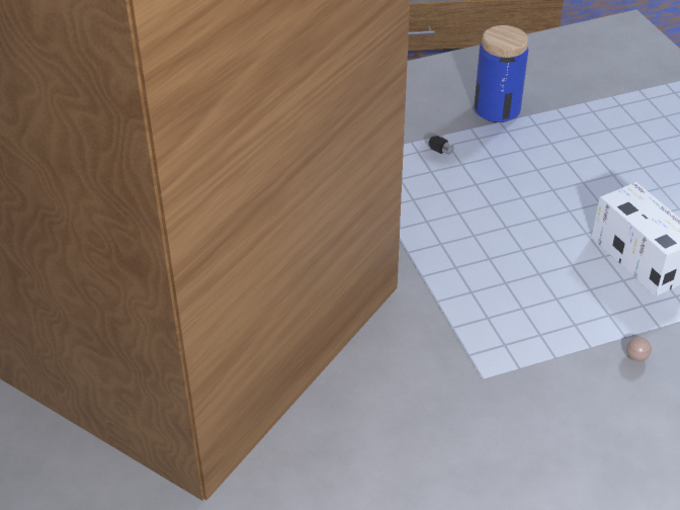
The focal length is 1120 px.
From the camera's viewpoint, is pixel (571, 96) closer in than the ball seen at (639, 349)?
No
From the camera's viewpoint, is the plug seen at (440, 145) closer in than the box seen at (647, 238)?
No
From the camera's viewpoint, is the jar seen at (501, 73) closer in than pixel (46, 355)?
No
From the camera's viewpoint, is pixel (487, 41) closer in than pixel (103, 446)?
No
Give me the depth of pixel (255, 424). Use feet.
Roughly 4.0 ft
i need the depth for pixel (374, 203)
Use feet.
Roughly 4.1 ft
